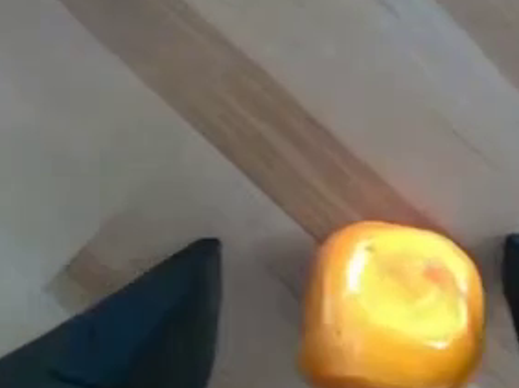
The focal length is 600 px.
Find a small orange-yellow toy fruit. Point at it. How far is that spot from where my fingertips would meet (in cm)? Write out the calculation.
Where the fingertips would meet: pixel (374, 256), depth ≈ 10.9 cm
Small orange-yellow toy fruit: pixel (392, 330), depth ≈ 8.6 cm
Forward = object depth − fingertip depth = 8.6 − 10.9 = -2.3 cm
Right of the fingertips ≈ 0.0 cm
Down from the fingertips ≈ 0.7 cm
Straight-line distance = √(forward² + right² + down²) = √((-2.3)² + 0.0² + 0.7²) = 2.4 cm
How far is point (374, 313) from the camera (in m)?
0.086
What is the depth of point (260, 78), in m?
0.100
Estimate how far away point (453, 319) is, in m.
0.088
